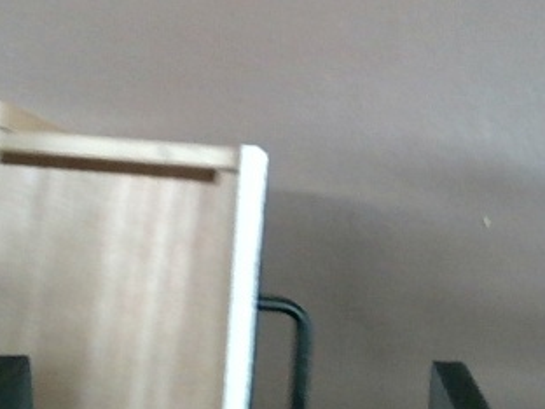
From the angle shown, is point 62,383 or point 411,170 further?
point 411,170

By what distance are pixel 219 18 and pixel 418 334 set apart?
11.00 inches

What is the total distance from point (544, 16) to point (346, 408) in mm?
338

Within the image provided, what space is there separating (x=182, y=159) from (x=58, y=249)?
73 millimetres

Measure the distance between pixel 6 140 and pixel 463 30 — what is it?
358 mm

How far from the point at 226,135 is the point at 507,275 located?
0.781ft

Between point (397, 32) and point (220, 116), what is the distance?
151mm

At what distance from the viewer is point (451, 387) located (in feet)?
0.458

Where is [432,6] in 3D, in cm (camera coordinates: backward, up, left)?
(-51.5, 15.4, -12.5)

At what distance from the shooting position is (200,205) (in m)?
0.329

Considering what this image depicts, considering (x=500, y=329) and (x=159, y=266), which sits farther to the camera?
(x=500, y=329)

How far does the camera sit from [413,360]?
1.685 feet

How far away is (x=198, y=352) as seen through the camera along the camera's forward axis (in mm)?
329

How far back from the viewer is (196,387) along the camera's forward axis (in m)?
0.328

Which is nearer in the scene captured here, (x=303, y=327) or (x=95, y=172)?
(x=95, y=172)

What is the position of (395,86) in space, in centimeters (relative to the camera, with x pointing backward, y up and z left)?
(-51.2, 9.1, -9.4)

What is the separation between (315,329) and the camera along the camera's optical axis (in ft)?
1.663

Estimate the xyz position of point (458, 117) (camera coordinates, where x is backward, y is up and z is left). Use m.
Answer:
(-0.516, 0.067, -0.143)

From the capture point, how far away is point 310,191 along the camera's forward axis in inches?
19.93

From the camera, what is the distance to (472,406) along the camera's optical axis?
0.133 metres

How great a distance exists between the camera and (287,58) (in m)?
0.505
